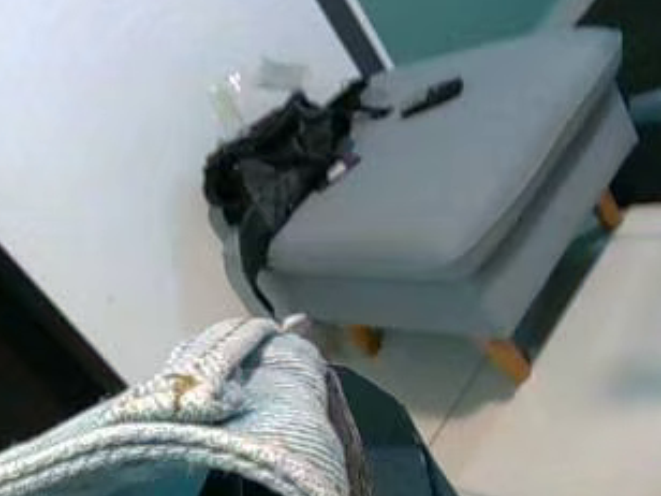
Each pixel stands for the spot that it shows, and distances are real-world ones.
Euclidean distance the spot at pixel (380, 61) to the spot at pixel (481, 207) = 0.63 m.
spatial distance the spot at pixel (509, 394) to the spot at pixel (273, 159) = 0.48 m.
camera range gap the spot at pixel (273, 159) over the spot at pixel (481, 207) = 0.22 m.
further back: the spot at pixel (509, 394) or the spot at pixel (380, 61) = The spot at pixel (380, 61).
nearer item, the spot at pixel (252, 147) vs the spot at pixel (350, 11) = The spot at pixel (252, 147).
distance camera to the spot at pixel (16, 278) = 1.17 m.
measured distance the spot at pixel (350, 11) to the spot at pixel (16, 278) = 0.77 m.
